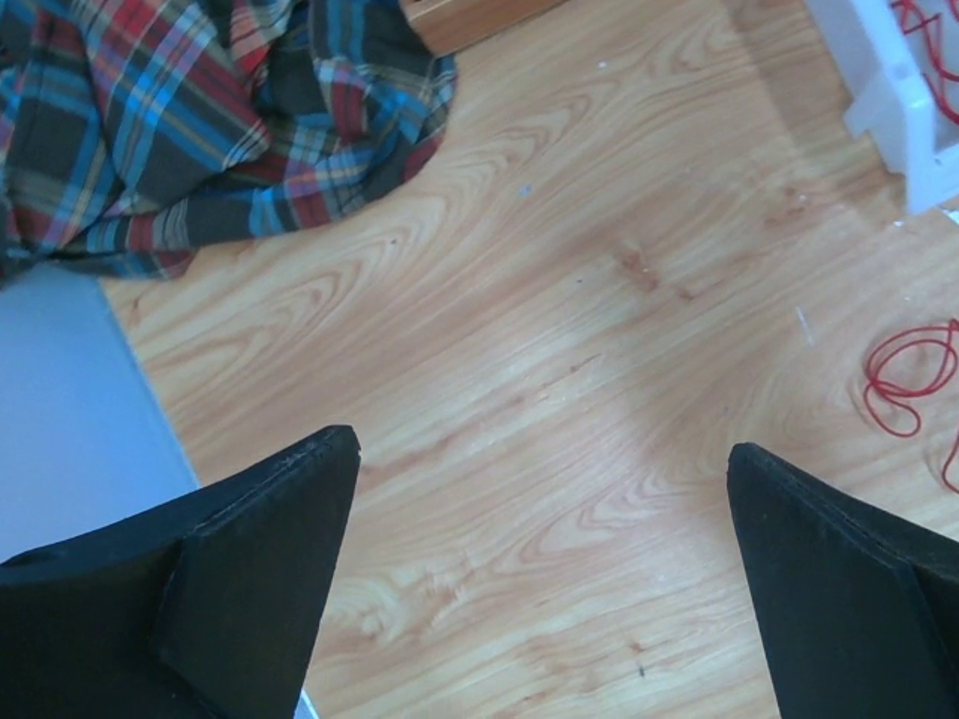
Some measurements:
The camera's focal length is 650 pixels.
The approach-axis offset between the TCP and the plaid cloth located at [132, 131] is 26 cm.
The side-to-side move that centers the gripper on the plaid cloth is 24 cm to the left.
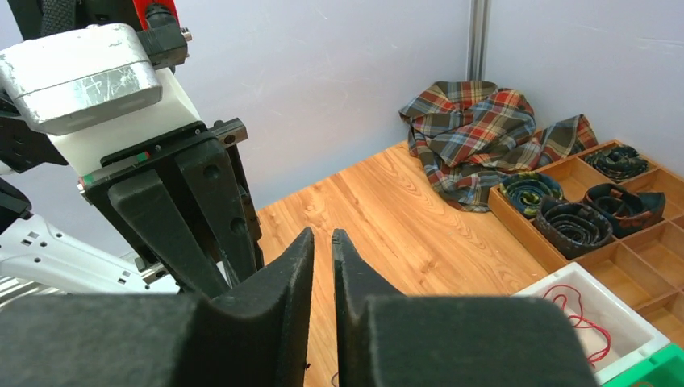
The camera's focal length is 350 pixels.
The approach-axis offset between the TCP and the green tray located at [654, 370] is 1 cm.
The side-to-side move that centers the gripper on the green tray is 33 cm to the right.
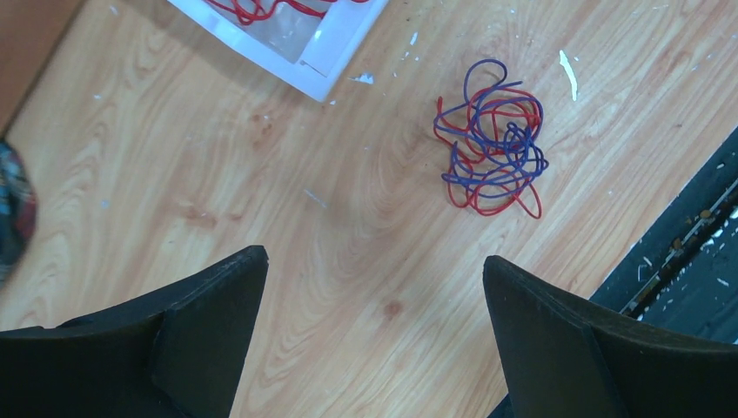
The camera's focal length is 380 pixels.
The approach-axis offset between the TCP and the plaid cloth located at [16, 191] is 12 cm.
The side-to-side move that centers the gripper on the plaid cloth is 29 cm to the left.
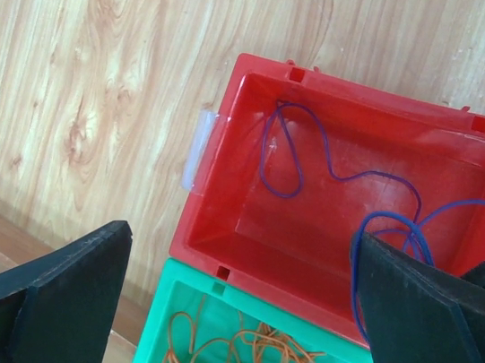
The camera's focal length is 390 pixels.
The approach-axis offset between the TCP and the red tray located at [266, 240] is 7 cm.
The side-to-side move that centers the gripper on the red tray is 2 cm to the right.
